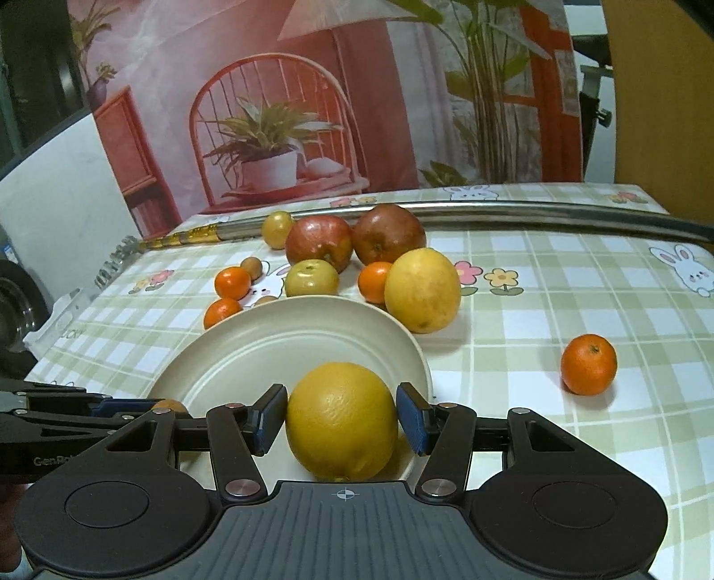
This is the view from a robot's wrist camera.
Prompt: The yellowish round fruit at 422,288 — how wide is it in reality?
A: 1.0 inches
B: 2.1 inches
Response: B: 2.1 inches

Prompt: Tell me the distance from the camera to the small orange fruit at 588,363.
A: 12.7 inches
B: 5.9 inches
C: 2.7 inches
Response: B: 5.9 inches

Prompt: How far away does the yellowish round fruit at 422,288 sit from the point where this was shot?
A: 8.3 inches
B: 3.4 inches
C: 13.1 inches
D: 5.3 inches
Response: A: 8.3 inches

